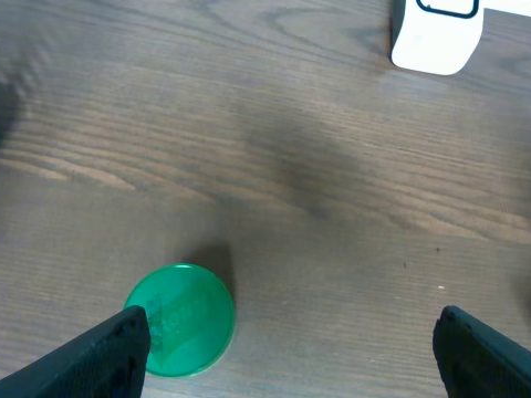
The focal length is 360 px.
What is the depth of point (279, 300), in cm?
30.2
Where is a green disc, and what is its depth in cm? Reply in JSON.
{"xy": [181, 294], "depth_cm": 21.4}
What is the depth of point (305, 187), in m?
0.348
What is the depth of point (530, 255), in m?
0.351
